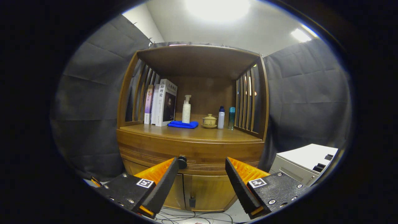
Comparing how far the cabinet at (191, 146) and point (168, 57) are from the camera, the farther is point (168, 57).
The difference in camera distance, point (175, 78) minus point (214, 191), is 375 mm.
For point (223, 191) versus point (115, 102), the deeper object is point (115, 102).
The estimated depth of point (187, 125) from the camera is 492 mm.
Relative to the camera, point (275, 66) sits at a depth of 896 mm.
The direct distance between the cabinet at (191, 146) and point (223, 191) works out to 249 mm.
